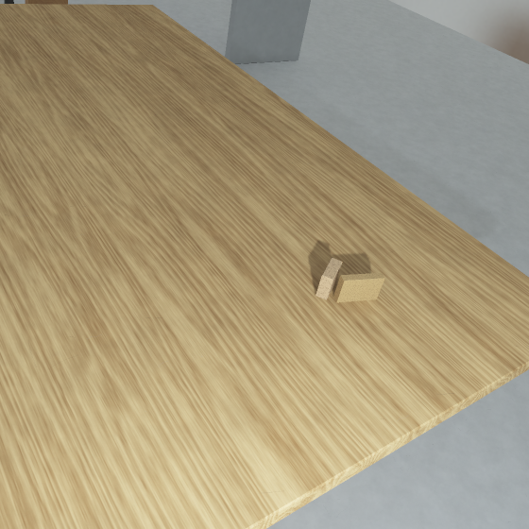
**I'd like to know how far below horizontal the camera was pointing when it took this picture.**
38°

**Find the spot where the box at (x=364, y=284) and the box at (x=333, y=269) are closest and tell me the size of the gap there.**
7 mm

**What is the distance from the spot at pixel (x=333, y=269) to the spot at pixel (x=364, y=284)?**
52 mm

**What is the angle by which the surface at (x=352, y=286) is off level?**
90°

